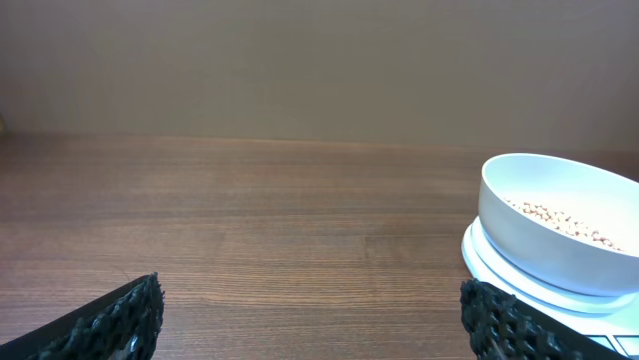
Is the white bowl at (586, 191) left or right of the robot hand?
To line up with the white bowl at (586, 191), the gripper must shift right.
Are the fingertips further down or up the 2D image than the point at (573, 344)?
In the 2D image, the fingertips appear further up.
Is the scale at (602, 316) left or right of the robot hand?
To line up with the scale at (602, 316), the gripper must shift right.
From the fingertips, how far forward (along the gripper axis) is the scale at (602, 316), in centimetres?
The axial distance from the jaws to the scale at (602, 316) is 12.3 cm.
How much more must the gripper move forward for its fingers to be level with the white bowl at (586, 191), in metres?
Along the gripper's pointing direction, the white bowl at (586, 191) lies ahead of the fingertips by 0.238 m.
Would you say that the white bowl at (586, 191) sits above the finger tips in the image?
Yes.
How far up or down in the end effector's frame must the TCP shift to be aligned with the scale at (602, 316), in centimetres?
The up/down offset of the scale at (602, 316) from the tool axis, in the tool frame, is 15.0 cm down.
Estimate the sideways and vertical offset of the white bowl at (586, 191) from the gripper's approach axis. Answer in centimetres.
The alignment correction needed for the white bowl at (586, 191) in the end effector's frame is 29.0 cm right and 9.2 cm down.
